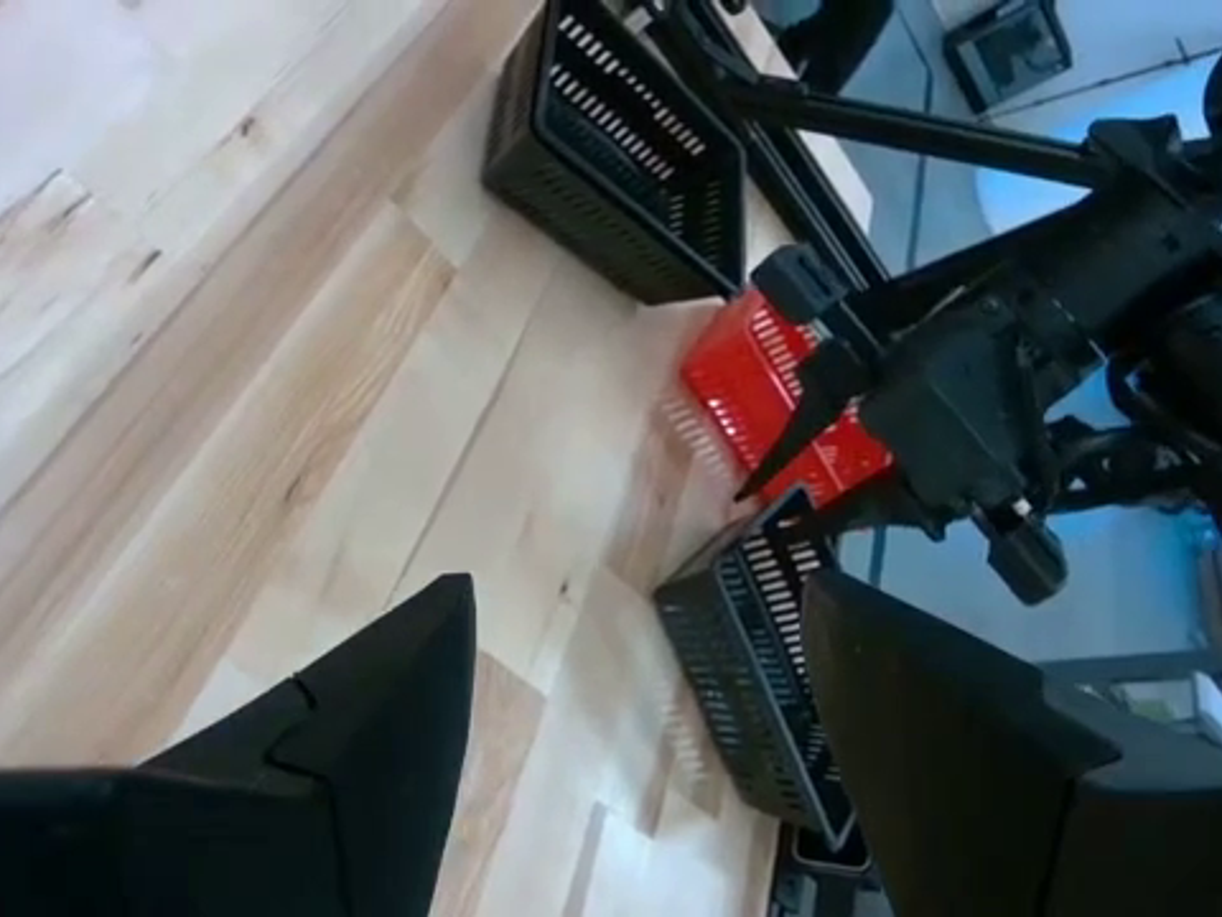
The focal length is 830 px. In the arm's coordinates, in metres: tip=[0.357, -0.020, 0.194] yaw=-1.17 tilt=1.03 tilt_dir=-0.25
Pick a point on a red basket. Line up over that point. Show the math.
Red basket: pixel (739, 370)
Going straight down, the gripper lands at: (107, 720)
Error right in the picture ~ 0.289 m
Error up in the picture ~ 0.216 m
Picture right, in the arm's axes = (cos(yaw), sin(yaw)) = (cos(-1.17), sin(-1.17)) = (0.390, -0.921)
Picture up, in the arm's axes = (-sin(yaw), cos(yaw)) = (0.921, 0.390)
Move = error right * picture right + error up * picture up = 0.289 * (0.390, -0.921) + 0.216 * (0.921, 0.390) = (0.312, -0.182) m
Goal = tip + move = (0.357, -0.020) + (0.312, -0.182) = (0.669, -0.202) m
Length of the move = sqrt(0.312**2 + (-0.182)**2) = 0.361 m
Lined up to begin with (within 0.02 m)? 0.361 >= 0.02, so no
